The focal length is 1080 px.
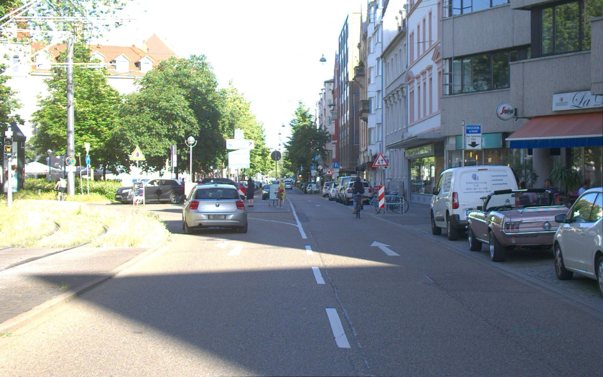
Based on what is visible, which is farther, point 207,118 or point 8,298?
point 207,118

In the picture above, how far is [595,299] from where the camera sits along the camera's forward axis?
14.2m

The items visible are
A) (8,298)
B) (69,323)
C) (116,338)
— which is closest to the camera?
(116,338)

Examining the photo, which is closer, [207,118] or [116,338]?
[116,338]

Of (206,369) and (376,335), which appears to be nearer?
(206,369)

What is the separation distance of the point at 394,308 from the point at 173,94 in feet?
199

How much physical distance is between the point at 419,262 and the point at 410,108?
59.5 meters

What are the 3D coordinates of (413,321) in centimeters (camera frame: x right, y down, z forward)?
(125, 148, 1173)

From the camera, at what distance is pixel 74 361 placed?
891 cm

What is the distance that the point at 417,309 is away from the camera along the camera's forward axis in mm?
12989

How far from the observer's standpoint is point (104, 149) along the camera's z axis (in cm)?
7998

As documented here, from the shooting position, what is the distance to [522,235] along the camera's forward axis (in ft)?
63.4

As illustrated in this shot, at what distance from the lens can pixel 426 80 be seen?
6817 cm

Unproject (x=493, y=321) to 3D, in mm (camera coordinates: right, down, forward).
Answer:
(2142, 1503, 11893)

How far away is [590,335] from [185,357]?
4.34 metres

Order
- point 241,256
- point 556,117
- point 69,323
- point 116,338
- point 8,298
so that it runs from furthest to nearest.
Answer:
point 556,117 > point 241,256 > point 8,298 > point 69,323 > point 116,338

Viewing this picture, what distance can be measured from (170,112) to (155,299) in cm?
6121

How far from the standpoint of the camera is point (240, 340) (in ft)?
33.5

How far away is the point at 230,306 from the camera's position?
12.8 m

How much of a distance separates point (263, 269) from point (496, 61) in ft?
128

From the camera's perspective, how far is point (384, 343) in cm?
1022

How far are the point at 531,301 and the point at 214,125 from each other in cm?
6417

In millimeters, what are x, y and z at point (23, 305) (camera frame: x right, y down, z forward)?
(-3154, 1376, 12302)
